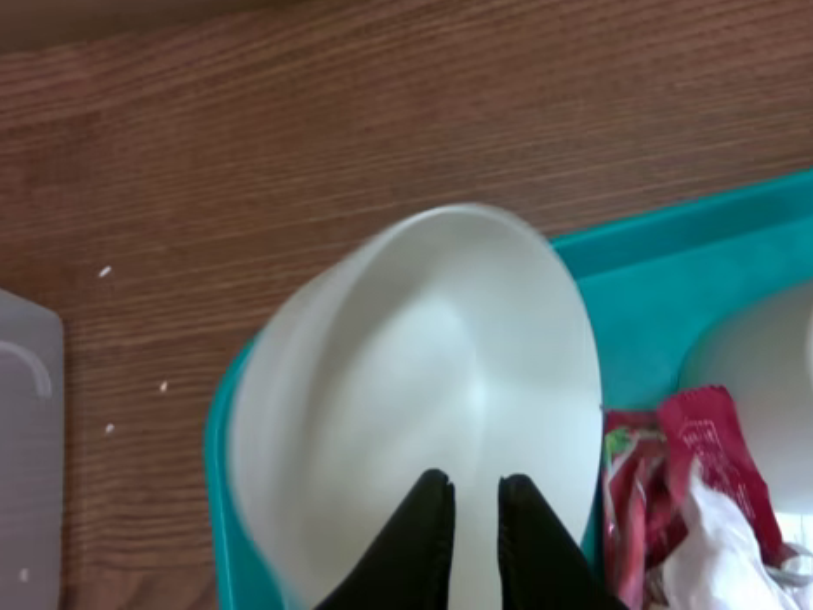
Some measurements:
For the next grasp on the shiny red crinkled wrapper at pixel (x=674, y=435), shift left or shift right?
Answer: Right
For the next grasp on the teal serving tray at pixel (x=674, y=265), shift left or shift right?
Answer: Right
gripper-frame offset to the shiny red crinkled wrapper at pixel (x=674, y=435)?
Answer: 0.06 m right, 0.04 m down, 0.06 m forward
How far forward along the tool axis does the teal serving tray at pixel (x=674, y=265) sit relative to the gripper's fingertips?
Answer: Approximately 0.13 m
